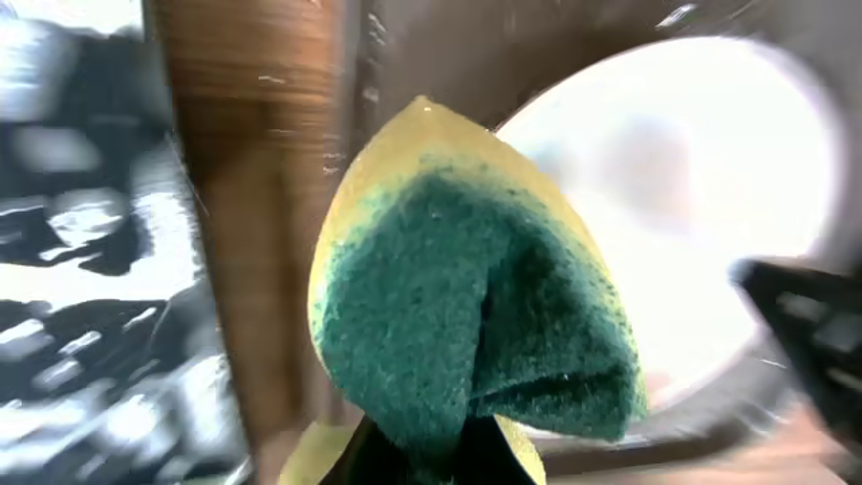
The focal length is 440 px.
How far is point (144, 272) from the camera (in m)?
0.16
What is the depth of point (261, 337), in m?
0.18
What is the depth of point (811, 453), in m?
0.34
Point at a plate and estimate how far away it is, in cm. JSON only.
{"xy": [701, 202], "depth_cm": 19.3}
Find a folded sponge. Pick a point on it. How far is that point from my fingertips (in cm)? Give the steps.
Where the fingertips would meet: pixel (428, 398), depth ≈ 9.5 cm
Folded sponge: pixel (472, 324), depth ≈ 6.5 cm
Forward = object depth − fingertip depth = 6.5 − 9.5 = -3.0 cm
Right of the fingertips ≈ 0.7 cm
Down from the fingertips ≈ -2.2 cm
Total distance = √(forward² + right² + down²) = √((-3.0)² + 0.7² + (-2.2)²) = 3.8 cm
